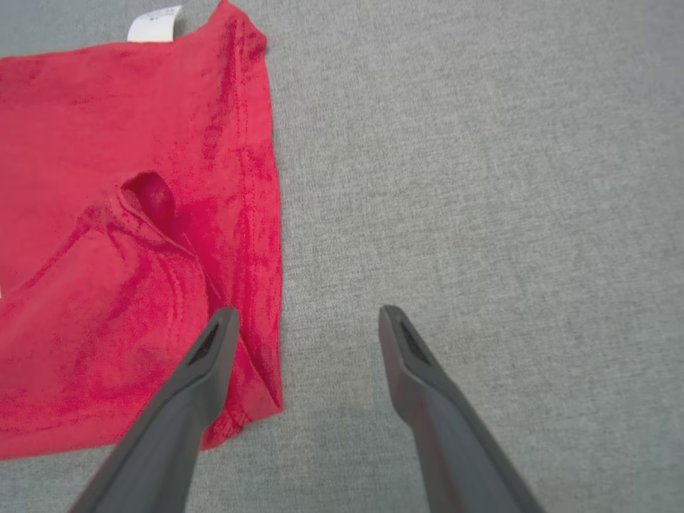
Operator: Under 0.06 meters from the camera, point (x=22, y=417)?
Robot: No
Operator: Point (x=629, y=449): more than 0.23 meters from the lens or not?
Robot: No
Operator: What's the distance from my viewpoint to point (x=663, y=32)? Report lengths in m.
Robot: 0.187 meters
